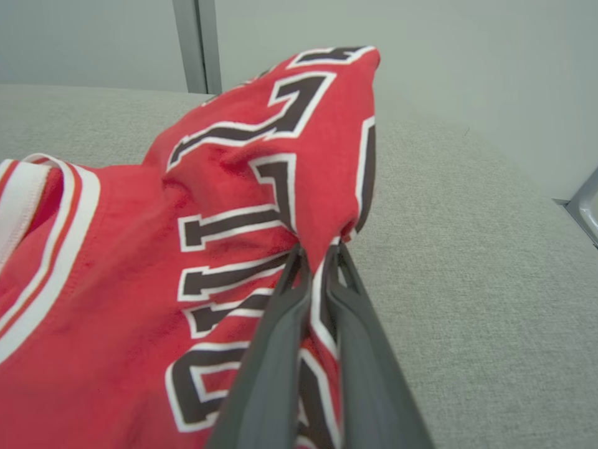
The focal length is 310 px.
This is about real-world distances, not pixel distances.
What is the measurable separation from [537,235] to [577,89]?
2.146 ft

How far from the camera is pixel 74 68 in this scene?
24.47 inches

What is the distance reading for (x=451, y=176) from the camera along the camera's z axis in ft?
0.961

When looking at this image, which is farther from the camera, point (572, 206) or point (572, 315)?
point (572, 206)

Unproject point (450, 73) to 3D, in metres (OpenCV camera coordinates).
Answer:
(0.319, -0.318, 0.630)

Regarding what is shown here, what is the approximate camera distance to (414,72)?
0.631m

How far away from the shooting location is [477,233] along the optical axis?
0.781 feet

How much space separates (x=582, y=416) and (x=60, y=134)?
1.379ft

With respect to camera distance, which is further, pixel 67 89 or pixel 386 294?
pixel 67 89

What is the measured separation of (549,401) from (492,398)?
3.2 centimetres

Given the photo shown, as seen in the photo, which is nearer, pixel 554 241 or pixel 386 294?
pixel 386 294

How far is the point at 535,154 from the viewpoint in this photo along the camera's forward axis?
764mm

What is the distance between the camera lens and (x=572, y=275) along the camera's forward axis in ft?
0.721

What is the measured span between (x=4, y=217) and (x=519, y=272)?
0.319m

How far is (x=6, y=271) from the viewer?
0.139 m

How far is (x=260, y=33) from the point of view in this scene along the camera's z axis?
585 millimetres

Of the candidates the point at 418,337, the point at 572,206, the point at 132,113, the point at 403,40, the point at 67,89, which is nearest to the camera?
the point at 418,337

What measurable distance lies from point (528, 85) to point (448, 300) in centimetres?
70.1

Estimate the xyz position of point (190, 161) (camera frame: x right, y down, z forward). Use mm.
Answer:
(-40, -24, 116)

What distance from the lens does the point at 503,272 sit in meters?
0.213

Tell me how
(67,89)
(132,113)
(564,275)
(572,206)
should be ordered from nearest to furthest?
(564,275) < (132,113) < (67,89) < (572,206)

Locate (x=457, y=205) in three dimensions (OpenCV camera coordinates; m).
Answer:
(0.136, -0.016, 0.261)

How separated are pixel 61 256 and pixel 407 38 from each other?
2.191 ft
